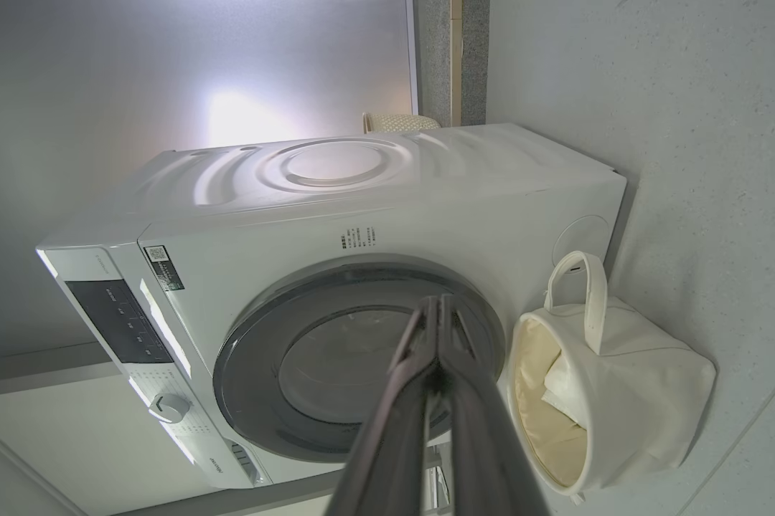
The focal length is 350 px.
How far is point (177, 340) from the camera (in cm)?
50.3
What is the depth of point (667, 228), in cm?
54.7
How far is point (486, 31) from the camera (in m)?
1.014
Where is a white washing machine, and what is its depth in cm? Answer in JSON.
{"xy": [245, 269], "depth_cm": 47.7}
